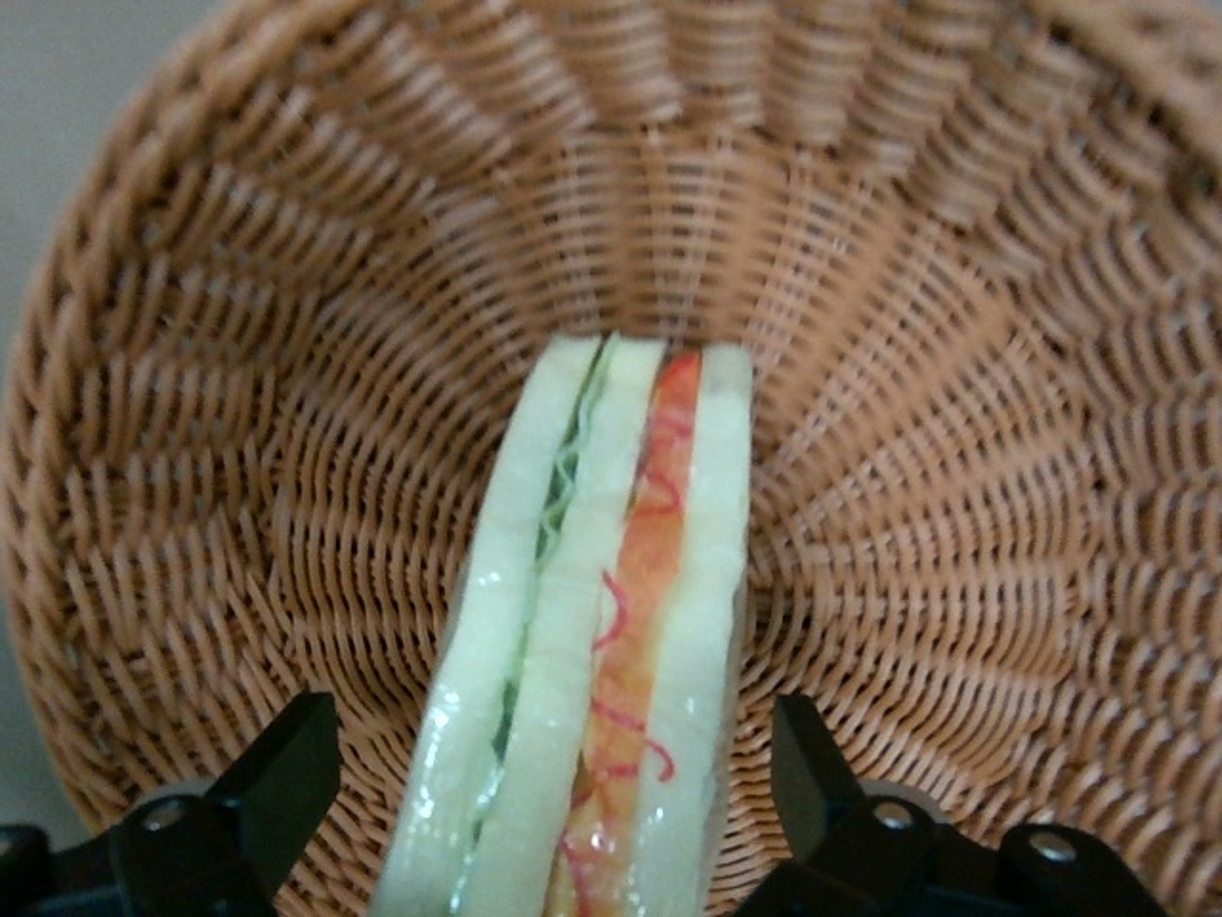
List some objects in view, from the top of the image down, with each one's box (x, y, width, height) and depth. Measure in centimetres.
brown wicker basket: [2, 0, 1220, 915]; 18.7 cm
packaged sandwich: [370, 336, 380, 581]; 12.0 cm

